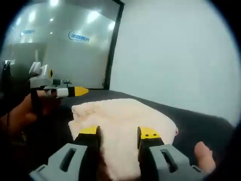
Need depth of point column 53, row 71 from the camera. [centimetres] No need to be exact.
~56cm
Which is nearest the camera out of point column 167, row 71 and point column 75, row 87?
point column 75, row 87
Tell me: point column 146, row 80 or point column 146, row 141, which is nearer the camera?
point column 146, row 141
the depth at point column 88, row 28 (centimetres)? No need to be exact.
~65cm
